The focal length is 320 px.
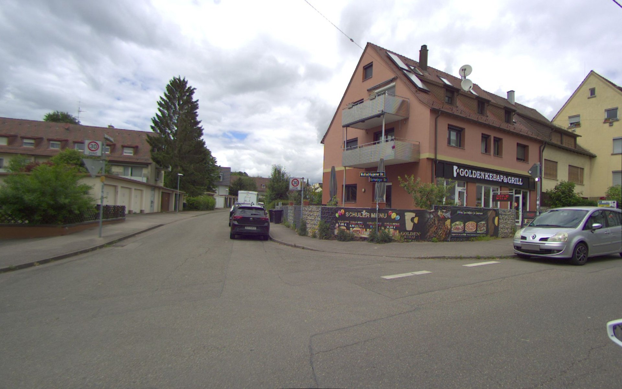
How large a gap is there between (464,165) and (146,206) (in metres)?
28.0

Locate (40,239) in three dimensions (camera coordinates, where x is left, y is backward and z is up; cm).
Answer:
(885, -1033, -131)

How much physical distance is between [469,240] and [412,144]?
8.37 m

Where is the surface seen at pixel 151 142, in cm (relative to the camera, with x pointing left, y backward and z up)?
(2338, -4602, 751)

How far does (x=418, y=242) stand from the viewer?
11717mm

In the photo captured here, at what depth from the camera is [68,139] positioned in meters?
44.2

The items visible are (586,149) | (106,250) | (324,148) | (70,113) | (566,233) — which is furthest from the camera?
(70,113)

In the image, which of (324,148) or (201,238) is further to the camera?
(324,148)

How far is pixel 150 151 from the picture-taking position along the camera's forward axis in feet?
141

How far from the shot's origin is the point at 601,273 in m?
6.94

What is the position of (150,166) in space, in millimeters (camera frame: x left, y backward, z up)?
(23379, -45778, 4163)

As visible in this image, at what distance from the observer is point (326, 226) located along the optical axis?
14196 mm

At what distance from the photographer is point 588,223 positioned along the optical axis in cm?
897

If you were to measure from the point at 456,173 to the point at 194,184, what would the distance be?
1632 inches

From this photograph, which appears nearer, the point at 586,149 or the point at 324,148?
the point at 324,148

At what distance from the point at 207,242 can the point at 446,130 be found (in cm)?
1610

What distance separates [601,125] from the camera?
97.1 ft

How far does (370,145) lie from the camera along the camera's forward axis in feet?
75.0

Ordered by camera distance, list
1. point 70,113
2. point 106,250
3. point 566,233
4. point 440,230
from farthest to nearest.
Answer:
point 70,113 > point 440,230 > point 106,250 > point 566,233

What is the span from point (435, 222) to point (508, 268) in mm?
5184

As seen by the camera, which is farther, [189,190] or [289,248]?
[189,190]

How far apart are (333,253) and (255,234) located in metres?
6.48

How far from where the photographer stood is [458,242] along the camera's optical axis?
11910mm
